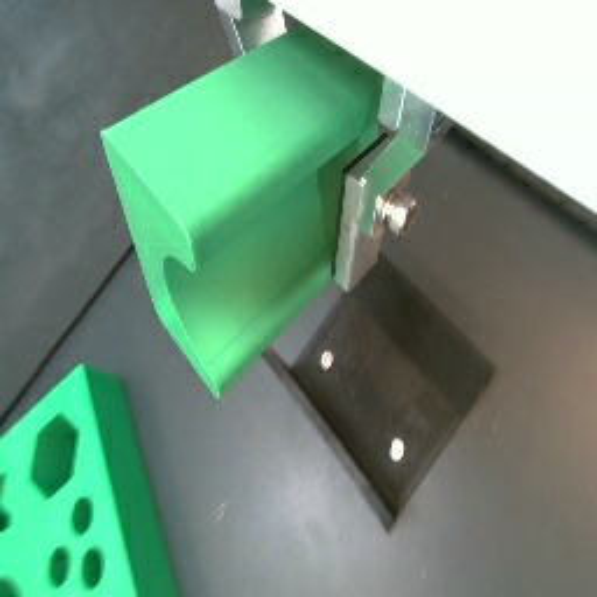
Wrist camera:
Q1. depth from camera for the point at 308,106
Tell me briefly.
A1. 4.1 inches.

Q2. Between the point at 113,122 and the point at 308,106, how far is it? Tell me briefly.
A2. Estimated: 13.5 inches.

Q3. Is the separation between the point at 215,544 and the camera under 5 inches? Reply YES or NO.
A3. NO

